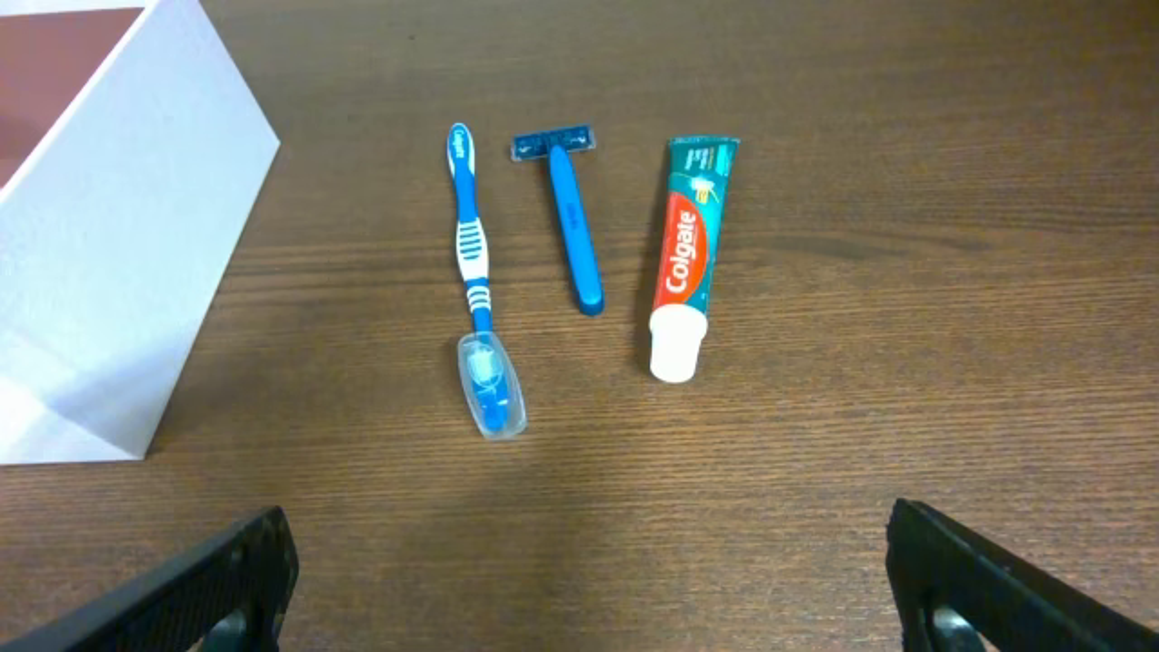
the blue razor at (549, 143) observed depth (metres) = 0.30
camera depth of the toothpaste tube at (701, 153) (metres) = 0.28
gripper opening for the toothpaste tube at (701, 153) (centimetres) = 2
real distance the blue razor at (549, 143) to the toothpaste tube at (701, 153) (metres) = 0.08
